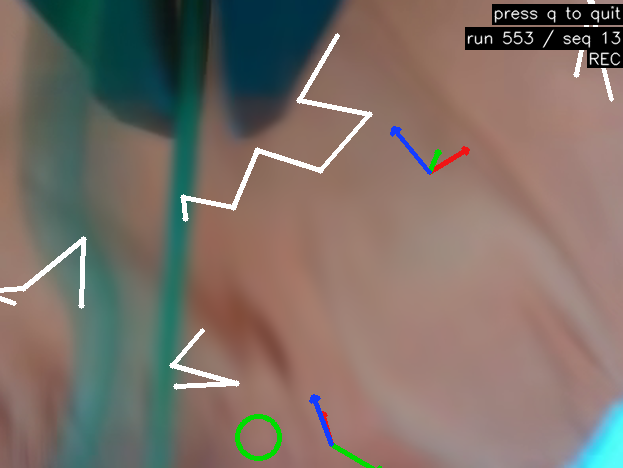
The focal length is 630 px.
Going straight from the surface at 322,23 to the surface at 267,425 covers 164 millimeters.
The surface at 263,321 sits 189 millimeters from the camera.
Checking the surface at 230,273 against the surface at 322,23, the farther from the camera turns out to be the surface at 230,273.
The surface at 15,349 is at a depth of 192 millimeters.
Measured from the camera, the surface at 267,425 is 210 millimeters away.
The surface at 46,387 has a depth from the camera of 197 millimeters.
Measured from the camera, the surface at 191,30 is 84 millimeters away.
